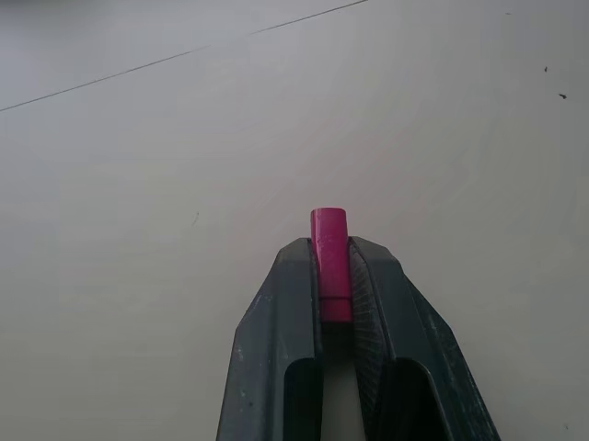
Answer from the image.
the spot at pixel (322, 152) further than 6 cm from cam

Yes.

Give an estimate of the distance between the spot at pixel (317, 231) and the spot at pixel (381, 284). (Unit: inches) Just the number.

1.1

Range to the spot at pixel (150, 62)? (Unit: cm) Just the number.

16.6

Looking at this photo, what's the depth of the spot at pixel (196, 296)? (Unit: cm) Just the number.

10.1

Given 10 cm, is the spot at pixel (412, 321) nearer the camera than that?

Yes.

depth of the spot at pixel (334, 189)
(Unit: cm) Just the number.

12.1

